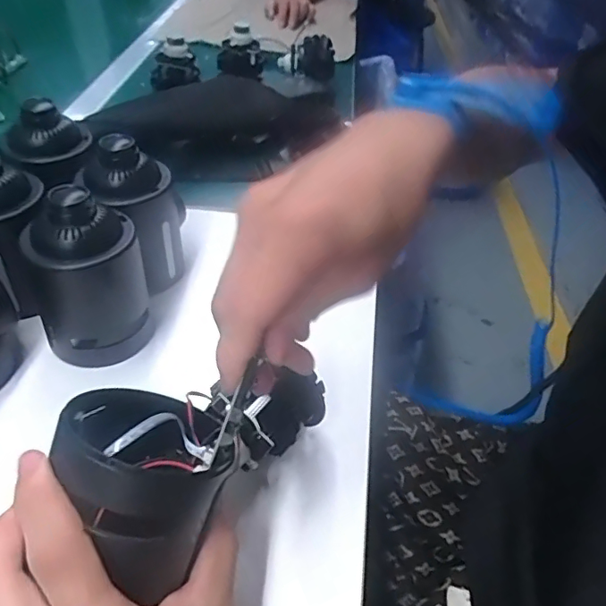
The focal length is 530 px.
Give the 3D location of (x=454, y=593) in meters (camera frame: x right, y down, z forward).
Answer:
(0.109, 0.209, 0.377)

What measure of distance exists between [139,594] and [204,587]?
2.7 cm

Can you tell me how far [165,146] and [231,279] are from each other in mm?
440

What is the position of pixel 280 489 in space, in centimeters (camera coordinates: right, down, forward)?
(-1.4, 11.6, 32.7)

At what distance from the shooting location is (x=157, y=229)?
41.8cm

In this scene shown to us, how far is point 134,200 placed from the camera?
0.392m

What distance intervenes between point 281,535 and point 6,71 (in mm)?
840

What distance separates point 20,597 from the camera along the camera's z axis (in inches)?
7.88

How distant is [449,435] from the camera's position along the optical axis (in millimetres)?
434

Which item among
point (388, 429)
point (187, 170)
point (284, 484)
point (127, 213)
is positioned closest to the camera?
point (284, 484)

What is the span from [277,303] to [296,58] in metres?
0.709

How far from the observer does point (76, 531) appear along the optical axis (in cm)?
19.2

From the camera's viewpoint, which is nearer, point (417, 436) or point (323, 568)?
point (323, 568)

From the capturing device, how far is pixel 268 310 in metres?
0.199

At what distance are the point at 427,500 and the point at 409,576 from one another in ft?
0.202

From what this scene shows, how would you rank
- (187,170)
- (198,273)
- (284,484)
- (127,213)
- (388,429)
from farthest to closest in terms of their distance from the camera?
(187,170)
(198,273)
(388,429)
(127,213)
(284,484)

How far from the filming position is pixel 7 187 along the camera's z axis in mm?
370

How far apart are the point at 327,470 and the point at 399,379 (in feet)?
0.768

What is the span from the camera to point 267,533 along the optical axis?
309 millimetres

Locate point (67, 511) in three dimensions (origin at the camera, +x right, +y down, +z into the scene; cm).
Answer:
(-8.7, 7.8, 19.5)

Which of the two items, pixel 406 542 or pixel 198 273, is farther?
pixel 198 273

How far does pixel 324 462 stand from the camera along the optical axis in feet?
1.124

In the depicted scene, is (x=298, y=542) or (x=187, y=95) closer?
(x=298, y=542)
